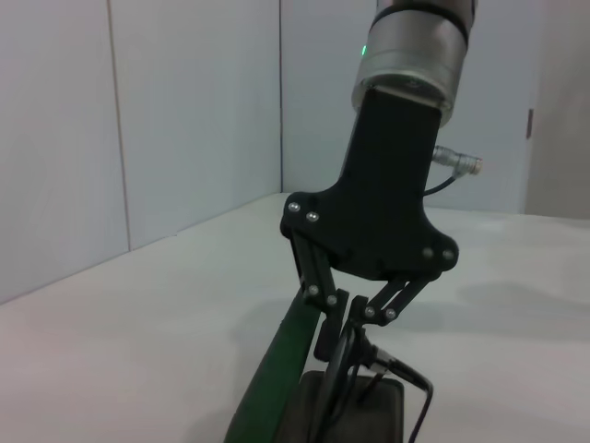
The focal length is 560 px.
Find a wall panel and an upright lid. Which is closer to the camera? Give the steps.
Wall panel: pixel (138, 138), depth ≈ 63.8 cm
Upright lid: pixel (282, 368), depth ≈ 25.4 cm
Depths: 25.4 < 63.8
Closer to the camera: upright lid
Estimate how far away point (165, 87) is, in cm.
66.7
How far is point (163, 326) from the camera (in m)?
0.47
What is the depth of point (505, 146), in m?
0.82
